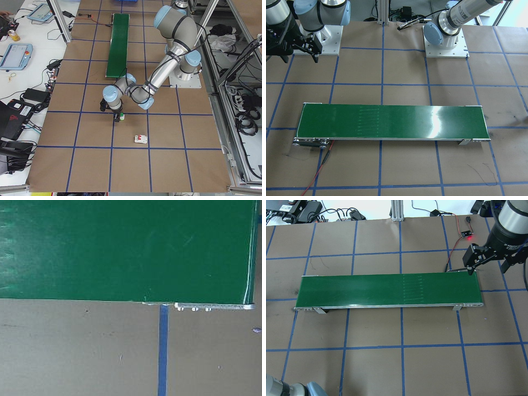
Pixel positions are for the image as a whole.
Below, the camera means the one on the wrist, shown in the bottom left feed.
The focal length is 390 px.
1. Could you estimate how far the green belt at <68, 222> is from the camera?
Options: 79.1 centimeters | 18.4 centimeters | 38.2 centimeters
38.2 centimeters
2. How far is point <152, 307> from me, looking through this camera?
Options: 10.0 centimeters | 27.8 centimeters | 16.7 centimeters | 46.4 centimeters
46.4 centimeters
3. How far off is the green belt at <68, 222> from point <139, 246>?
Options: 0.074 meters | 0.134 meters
0.074 meters
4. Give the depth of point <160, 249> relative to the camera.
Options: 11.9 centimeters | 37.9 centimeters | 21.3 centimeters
37.9 centimeters
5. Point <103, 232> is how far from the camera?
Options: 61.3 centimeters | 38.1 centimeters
38.1 centimeters
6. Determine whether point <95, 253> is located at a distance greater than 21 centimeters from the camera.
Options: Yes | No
Yes
